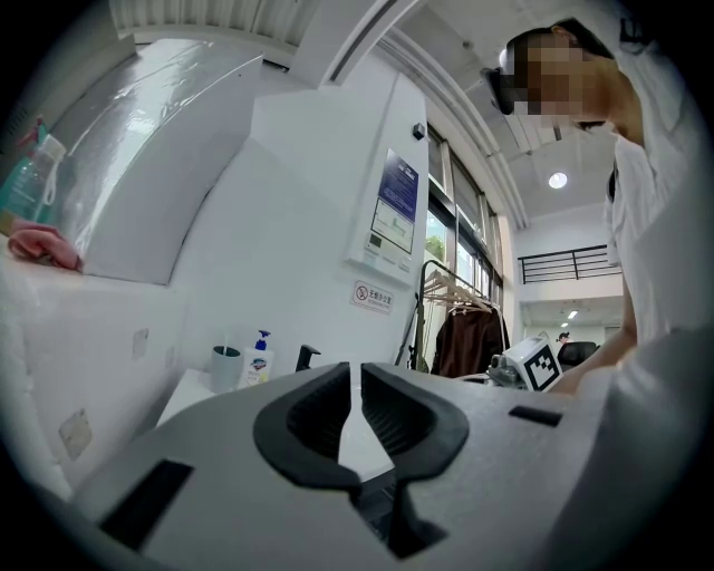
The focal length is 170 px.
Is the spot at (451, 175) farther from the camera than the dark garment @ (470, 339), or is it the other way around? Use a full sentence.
In this photo, of the spot at (451, 175) and the dark garment @ (470, 339), the more distant one is the spot at (451, 175).
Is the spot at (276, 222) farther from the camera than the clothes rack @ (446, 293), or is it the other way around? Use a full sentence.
In this photo, of the spot at (276, 222) and the clothes rack @ (446, 293), the more distant one is the clothes rack @ (446, 293).
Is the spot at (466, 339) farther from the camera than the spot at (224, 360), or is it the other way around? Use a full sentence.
In this photo, of the spot at (466, 339) and the spot at (224, 360), the more distant one is the spot at (466, 339).
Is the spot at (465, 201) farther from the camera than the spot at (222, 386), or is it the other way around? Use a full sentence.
In this photo, of the spot at (465, 201) and the spot at (222, 386), the more distant one is the spot at (465, 201).
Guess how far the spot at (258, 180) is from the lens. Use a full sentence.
Measured from the camera, the spot at (258, 180) is 21.8 inches away.
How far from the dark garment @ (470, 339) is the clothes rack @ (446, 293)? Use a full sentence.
Between the clothes rack @ (446, 293) and the dark garment @ (470, 339), the distance is 17.8 inches.
